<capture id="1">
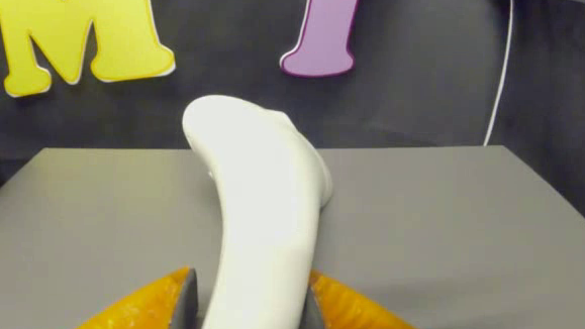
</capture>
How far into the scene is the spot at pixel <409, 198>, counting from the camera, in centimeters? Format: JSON {"value_cm": 22.3}
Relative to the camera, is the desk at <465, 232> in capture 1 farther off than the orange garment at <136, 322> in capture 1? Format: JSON {"value": true}
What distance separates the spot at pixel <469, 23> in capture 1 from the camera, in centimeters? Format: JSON {"value_cm": 49.3}
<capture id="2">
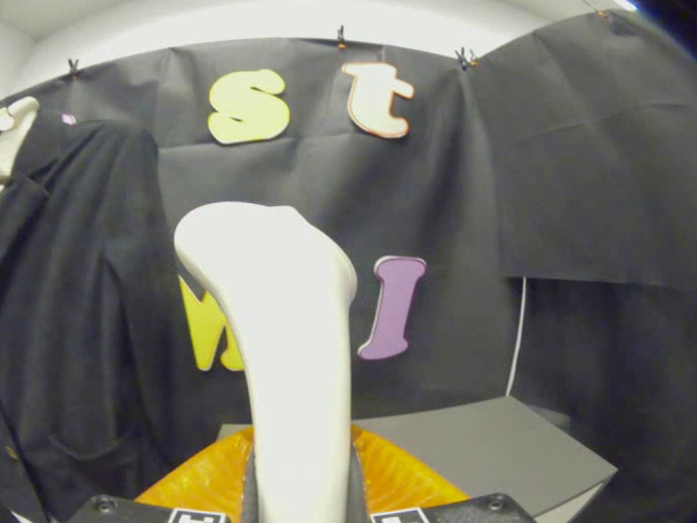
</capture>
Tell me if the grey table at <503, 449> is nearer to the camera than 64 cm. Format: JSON {"value": true}
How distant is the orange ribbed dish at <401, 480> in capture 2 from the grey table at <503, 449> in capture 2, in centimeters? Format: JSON {"value_cm": 40.1}
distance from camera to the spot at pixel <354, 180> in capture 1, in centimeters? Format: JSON {"value_cm": 24.7}
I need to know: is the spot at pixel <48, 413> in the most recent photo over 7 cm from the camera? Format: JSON {"value": true}
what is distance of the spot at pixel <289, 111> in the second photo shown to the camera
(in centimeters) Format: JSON {"value_cm": 72.4}
